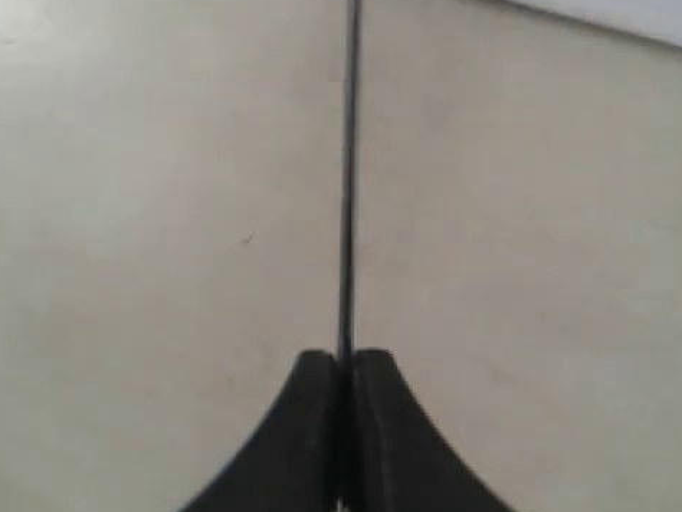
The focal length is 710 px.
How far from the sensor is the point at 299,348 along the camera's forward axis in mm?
243

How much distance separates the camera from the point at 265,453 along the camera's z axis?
8.5 centimetres

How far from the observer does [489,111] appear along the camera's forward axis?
22.1cm

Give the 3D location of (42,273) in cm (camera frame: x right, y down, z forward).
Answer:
(-11.1, 0.6, 26.9)

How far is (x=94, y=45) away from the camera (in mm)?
256

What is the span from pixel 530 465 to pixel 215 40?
174mm

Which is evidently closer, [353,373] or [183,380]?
[353,373]

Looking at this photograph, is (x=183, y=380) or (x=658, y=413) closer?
(x=658, y=413)

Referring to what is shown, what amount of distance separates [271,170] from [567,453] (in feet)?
0.430

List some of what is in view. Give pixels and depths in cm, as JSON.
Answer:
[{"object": "metal skewer", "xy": [351, 156], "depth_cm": 23.3}]

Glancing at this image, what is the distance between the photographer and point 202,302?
252 millimetres

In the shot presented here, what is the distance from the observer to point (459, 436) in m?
0.231

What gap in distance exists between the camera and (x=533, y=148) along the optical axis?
0.716 ft

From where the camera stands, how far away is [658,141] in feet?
0.685

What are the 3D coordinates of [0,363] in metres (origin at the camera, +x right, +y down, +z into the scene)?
(-0.129, 0.040, 0.276)

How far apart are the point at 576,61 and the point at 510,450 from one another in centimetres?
12.2

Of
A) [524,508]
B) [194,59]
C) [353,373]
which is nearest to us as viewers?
[353,373]

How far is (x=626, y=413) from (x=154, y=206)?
17.0 centimetres
